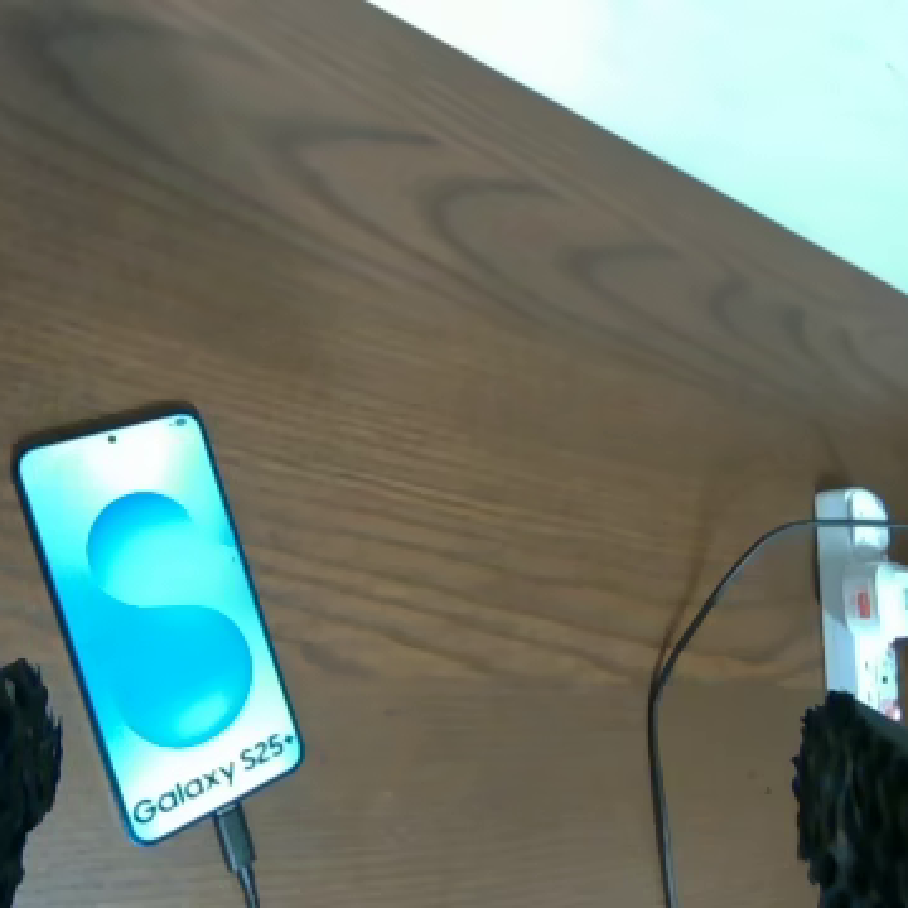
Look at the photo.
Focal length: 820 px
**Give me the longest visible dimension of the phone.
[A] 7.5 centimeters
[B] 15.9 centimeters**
B

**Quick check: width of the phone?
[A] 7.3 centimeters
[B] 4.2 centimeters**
A

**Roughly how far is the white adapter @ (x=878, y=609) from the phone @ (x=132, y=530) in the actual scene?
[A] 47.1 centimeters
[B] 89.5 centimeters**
A

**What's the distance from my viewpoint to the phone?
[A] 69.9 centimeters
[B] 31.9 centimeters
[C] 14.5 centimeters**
B

